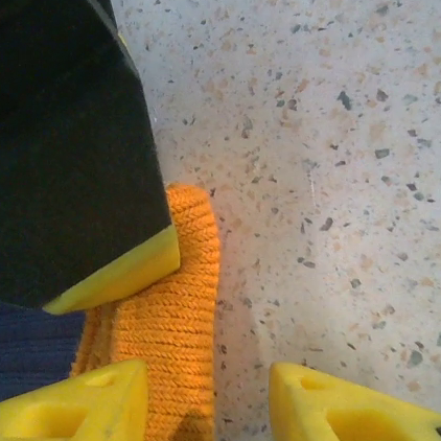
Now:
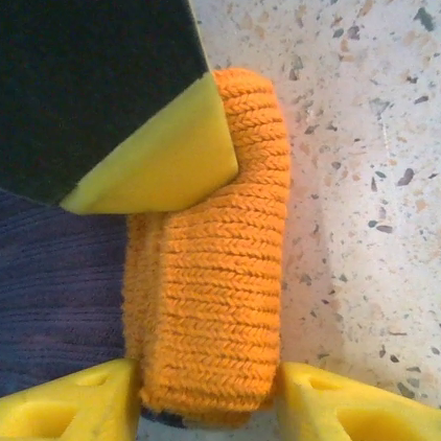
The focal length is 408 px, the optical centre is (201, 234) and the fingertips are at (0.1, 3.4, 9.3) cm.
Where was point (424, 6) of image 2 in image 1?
[345, 90]
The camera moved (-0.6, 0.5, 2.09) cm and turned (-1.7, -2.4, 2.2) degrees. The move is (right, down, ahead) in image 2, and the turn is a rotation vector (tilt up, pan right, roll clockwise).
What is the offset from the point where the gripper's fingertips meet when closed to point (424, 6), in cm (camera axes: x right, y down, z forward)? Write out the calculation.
Match in image 1: (345, 90)
Lens distortion: small
With the camera's turn undone = (345, 90) rotated by (1.7, 2.4, -2.2) degrees = (360, 68)
Parallax in x = 360 − 424 = -64 px
Pixels from centre = 360 − 201 = 159 px
Depth = (focal length × move right − pixels from centre × move ahead) / parallax = (408 × (-0.6) − 159 × 2.09) / (-64) = (-244.8 − 332.31) / (-64) = -577.11 / (-64) = 9.0 cm
Right of the camera = (x − centre x) × depth / focal length = (424 − 201) × 9.0 / 408 = 4.9 cm
Down from the camera = (y − centre y) × depth / focal length = (6 − 234) × 9.0 / 408 = -5.0 cm
Offset = (right, down, depth) − fingertips = (4.9, -5.0, 9.0) − (0.1, 3.4, 9.3) = (4.8, -8.4, -0.3) cm
Between the fingers? no
